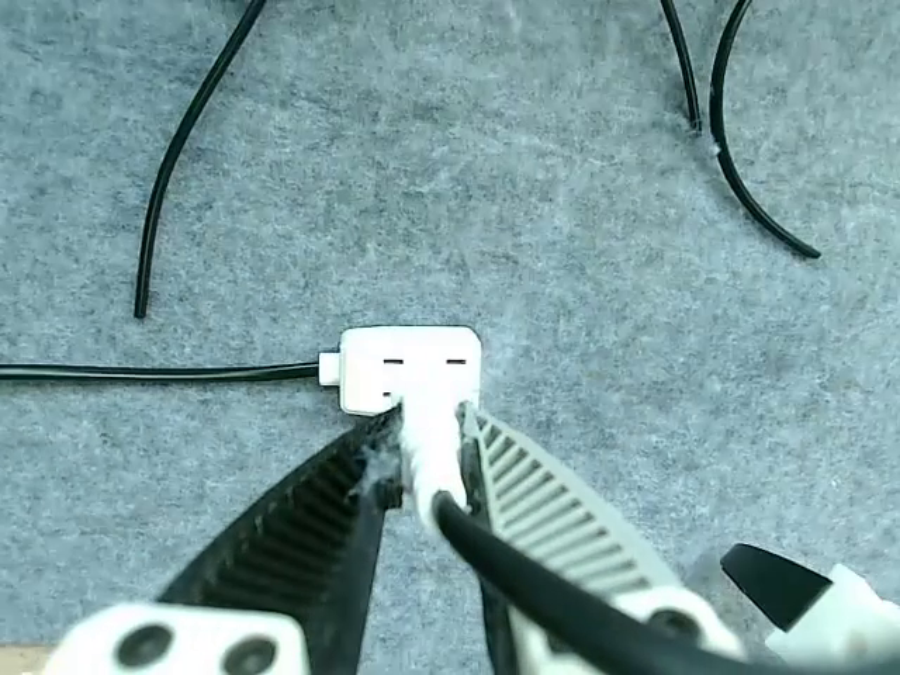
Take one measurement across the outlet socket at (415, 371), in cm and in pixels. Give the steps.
True span: about 5.6 cm
Opposite edges: (319, 371), (480, 371)
Apparent span = 480 - 319 = 161 px
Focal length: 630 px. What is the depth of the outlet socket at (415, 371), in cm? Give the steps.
Distance from the camera = focal length * true span / apparent span = 630 * 5.6 / 161 = 21.9 cm
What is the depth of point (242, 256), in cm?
21.9
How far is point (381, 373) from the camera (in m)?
0.217
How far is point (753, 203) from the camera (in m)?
0.247
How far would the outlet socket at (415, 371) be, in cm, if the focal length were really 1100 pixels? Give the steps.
Distance from the camera = focal length * true span / apparent span = 1100 * 5.6 / 161 = 38.3 cm
